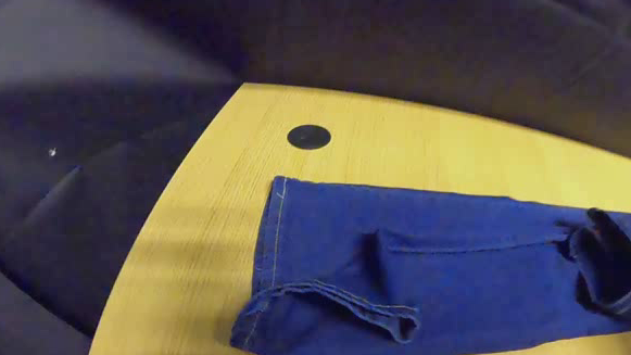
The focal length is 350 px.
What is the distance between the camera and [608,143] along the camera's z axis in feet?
1.495

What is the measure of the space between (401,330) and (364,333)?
31 millimetres

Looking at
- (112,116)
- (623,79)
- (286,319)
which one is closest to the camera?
(286,319)

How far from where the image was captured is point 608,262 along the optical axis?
0.927 feet

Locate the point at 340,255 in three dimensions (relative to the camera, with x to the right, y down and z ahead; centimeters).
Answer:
(2.2, 8.3, 31.7)

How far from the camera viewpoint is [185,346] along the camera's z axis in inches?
9.53

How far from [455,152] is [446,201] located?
11.0 centimetres

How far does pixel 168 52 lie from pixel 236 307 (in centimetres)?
39.9

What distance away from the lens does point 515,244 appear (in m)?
0.327

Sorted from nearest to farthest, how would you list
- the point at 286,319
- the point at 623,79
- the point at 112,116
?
the point at 286,319, the point at 623,79, the point at 112,116

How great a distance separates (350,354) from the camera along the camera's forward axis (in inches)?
9.27

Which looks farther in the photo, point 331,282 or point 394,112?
point 394,112

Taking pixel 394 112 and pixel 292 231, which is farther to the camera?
pixel 394 112

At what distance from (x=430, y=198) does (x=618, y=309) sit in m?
0.263

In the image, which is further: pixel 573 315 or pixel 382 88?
pixel 382 88

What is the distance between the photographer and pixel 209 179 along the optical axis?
15.41 inches

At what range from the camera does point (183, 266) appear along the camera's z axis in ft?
0.990

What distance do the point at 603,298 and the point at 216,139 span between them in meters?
0.515

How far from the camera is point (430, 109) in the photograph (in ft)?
1.681

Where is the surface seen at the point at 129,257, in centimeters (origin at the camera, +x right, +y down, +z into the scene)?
(-19.0, 8.0, 30.5)

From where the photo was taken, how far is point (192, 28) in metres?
0.427

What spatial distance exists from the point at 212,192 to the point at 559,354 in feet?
1.347

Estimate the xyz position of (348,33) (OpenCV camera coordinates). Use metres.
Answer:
(0.032, -0.214, 0.417)
